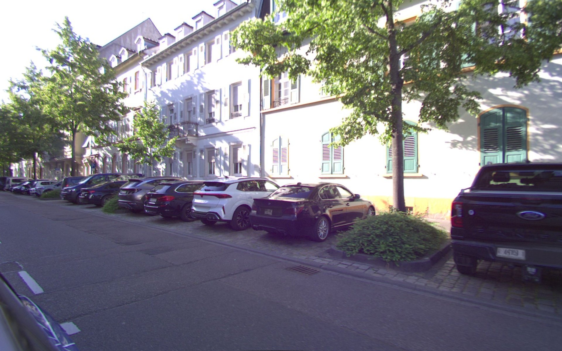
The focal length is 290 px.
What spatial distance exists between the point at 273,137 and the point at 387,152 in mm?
6303

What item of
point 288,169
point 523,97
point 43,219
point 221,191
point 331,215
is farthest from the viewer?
point 288,169

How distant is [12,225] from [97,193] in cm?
584

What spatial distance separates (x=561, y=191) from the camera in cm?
386

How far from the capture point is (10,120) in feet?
99.9

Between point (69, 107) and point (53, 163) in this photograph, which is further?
point (53, 163)

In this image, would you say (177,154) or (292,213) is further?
(177,154)

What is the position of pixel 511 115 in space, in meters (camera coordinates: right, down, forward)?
(7.48, -1.82, 9.30)

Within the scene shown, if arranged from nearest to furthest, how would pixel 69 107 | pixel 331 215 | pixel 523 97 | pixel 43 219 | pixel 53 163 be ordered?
pixel 331 215 → pixel 523 97 → pixel 43 219 → pixel 69 107 → pixel 53 163

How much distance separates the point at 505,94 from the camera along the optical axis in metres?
9.40

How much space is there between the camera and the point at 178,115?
2232cm

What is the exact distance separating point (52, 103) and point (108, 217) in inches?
805

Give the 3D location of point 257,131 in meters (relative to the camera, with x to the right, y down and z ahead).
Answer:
(-1.11, -2.39, 16.69)

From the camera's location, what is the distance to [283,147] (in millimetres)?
15494

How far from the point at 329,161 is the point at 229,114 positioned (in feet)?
25.9

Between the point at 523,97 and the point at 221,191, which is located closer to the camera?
the point at 221,191

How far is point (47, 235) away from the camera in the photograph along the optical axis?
25.5ft

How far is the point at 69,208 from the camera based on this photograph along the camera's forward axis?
15.8m

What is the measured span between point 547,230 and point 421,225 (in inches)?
101

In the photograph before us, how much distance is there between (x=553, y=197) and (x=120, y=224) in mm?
10915

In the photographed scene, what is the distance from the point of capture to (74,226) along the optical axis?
9.52m

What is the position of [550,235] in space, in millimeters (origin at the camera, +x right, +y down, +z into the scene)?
(3206, 696, 3423)

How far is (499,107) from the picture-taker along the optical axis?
9.49 metres
